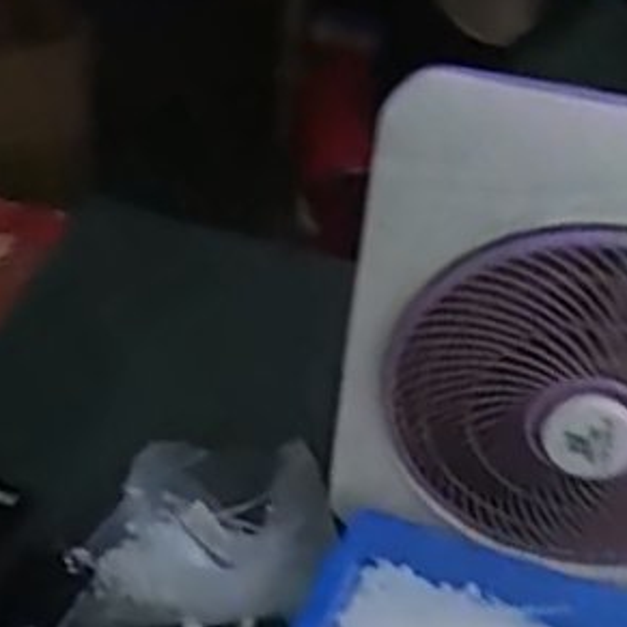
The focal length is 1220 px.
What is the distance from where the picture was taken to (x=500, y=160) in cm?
70.7

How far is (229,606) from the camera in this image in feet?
2.658

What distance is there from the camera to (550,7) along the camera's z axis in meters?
1.563

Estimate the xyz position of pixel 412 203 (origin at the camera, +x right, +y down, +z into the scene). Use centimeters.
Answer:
(5.9, -6.6, 72.9)

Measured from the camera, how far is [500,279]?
0.714 meters

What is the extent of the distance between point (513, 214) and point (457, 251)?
0.140 feet

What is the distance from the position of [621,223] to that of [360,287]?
16.9 cm

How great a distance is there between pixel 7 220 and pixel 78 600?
473mm

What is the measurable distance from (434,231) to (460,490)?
19.5cm

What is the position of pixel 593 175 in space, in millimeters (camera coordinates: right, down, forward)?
(162, -80, 703)

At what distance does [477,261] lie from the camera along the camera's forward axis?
28.50 inches

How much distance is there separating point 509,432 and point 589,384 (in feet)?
0.219

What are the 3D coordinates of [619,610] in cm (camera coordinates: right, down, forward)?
(19.4, 18.8, 77.3)

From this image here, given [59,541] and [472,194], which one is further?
[59,541]

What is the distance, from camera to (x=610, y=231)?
0.688m

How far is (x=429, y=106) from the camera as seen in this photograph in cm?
69.8

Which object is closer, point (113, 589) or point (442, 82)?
point (442, 82)

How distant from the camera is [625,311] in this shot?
28.11 inches

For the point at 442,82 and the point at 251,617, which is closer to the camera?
the point at 442,82

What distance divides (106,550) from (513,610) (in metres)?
0.282

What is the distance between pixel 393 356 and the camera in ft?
2.580
